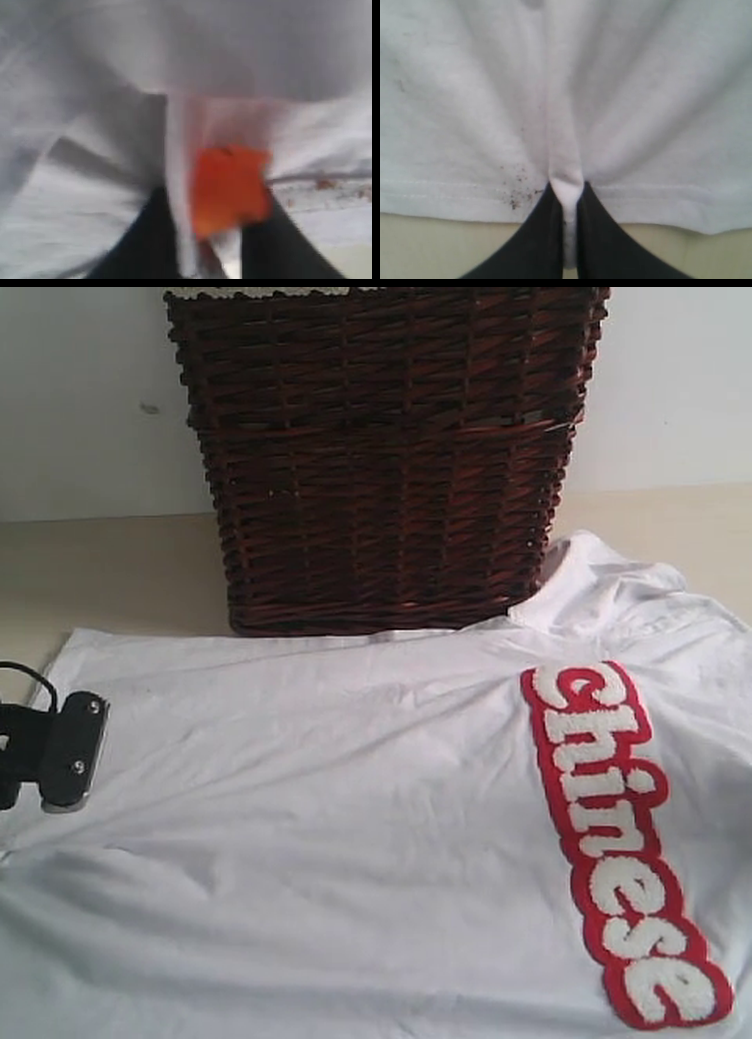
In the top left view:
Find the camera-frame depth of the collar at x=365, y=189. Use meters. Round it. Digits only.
0.13
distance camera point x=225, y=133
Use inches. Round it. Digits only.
4
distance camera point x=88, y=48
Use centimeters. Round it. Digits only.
10
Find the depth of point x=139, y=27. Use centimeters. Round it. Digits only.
9
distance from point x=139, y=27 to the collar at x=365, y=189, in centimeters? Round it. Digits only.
8
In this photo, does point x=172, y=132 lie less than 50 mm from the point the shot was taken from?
no
